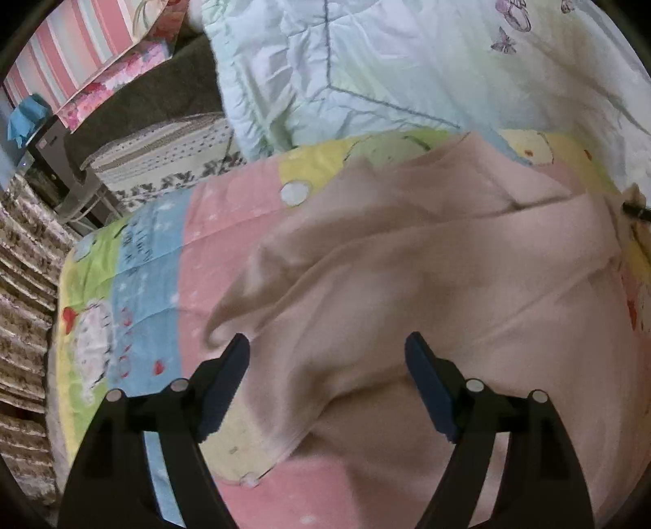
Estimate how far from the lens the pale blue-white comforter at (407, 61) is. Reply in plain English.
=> The pale blue-white comforter at (407, 61) sits about 0.287 meters away.
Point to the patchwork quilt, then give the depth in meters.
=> (227, 228), 0.228 meters
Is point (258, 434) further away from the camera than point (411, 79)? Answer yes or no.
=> no
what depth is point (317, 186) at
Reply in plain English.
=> Roughly 0.239 meters.
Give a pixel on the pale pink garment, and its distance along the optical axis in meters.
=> (427, 285), 0.162 meters
